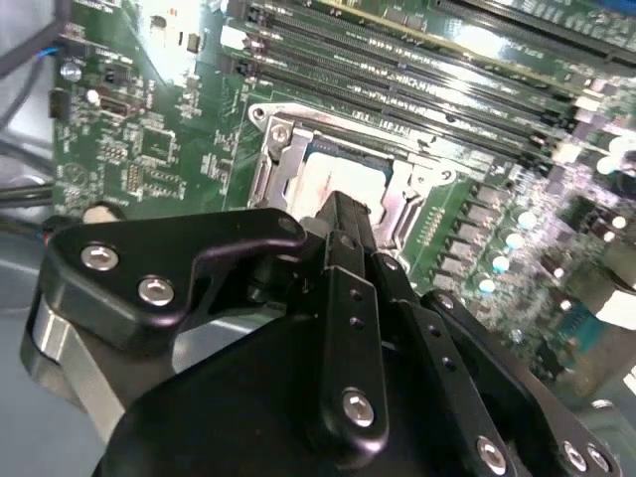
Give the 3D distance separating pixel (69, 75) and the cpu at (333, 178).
13.2 cm

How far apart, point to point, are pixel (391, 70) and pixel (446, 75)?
2.5 cm

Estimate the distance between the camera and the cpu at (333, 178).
19.0 cm

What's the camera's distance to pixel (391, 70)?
17.3 cm

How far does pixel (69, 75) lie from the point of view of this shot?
18.1 cm

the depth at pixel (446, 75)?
17.3 cm

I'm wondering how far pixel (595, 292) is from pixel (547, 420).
14.7 cm

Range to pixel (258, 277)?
10.7 cm

